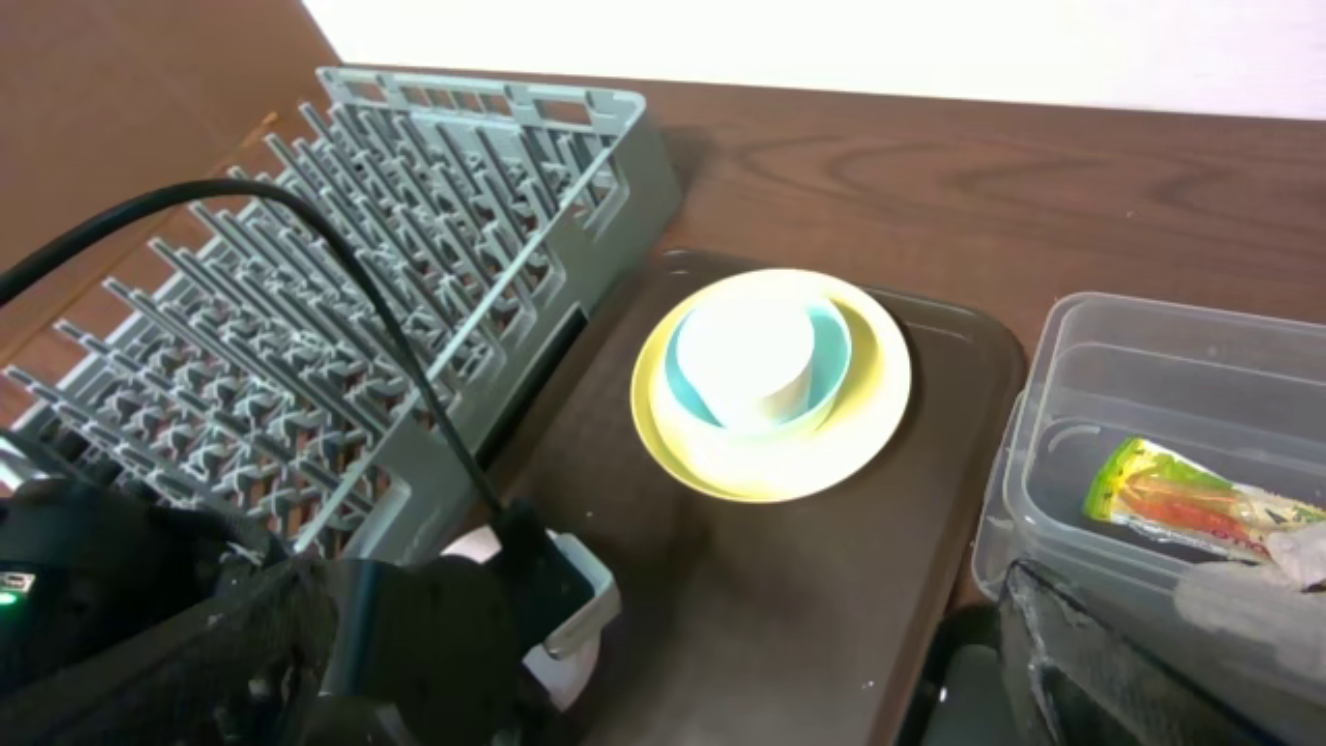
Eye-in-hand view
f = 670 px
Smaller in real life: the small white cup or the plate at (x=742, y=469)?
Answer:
the small white cup
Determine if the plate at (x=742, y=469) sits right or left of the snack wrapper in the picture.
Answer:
left
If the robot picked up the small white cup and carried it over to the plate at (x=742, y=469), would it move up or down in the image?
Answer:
down
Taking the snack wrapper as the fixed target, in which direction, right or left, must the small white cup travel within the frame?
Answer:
right
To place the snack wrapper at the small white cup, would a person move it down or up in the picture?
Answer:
up
